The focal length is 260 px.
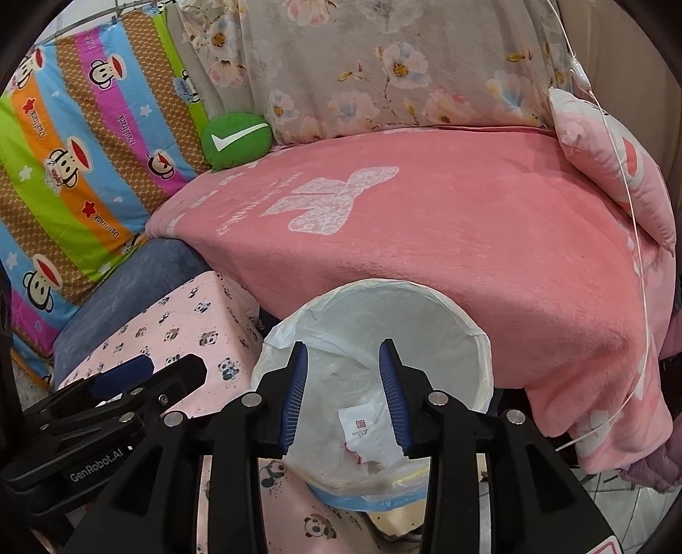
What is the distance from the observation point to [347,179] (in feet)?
1.771

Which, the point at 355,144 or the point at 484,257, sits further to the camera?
the point at 355,144

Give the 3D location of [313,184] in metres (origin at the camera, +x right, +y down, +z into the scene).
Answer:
(-0.065, -0.234, 0.568)

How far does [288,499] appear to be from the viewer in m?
0.174

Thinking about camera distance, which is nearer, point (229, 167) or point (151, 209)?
point (151, 209)

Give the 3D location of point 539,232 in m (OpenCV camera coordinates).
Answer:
(0.263, -0.073, 0.277)

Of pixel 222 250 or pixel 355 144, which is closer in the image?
pixel 222 250

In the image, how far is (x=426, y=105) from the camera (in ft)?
2.199

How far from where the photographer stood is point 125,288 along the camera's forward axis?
25.09 inches

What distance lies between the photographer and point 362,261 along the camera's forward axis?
1.110 feet

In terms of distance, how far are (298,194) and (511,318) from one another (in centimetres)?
47.2

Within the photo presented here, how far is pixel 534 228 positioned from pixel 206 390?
479 millimetres

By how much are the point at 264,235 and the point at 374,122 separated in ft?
2.218

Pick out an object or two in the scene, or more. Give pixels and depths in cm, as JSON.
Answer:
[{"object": "red-printed label", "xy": [367, 431], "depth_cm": 39.9}, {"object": "white plastic bag", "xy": [443, 337], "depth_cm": 30.3}]

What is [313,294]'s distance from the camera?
430 mm

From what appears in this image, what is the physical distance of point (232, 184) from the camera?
0.790m

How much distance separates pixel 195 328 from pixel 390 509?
1.233ft

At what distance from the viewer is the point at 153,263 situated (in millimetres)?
696
